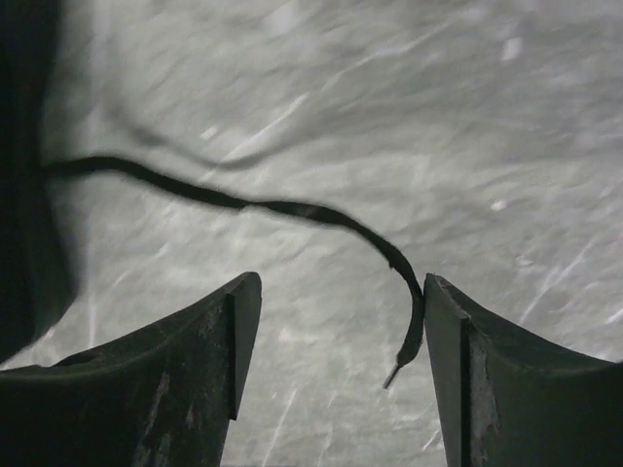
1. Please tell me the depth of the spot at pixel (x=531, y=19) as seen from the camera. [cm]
About 14.8 centimetres
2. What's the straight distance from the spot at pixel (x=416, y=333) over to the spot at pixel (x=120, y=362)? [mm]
About 181 millimetres
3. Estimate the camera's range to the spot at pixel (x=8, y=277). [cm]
About 19.5 centimetres
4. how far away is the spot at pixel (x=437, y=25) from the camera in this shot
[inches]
About 6.1 inches
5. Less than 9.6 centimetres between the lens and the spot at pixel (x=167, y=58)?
No
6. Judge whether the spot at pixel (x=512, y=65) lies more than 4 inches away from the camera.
Yes
